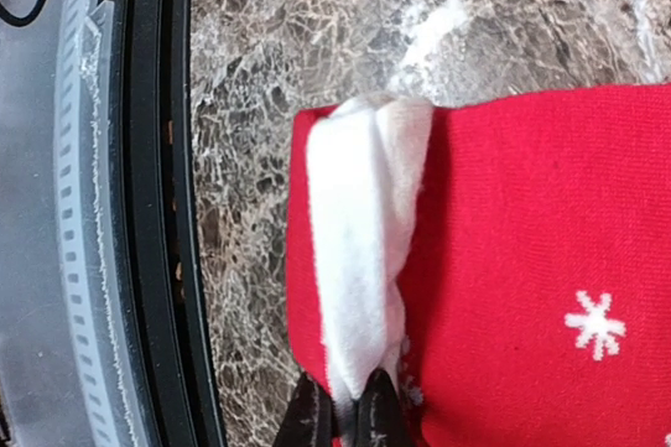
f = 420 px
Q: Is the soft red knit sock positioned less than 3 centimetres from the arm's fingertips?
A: no
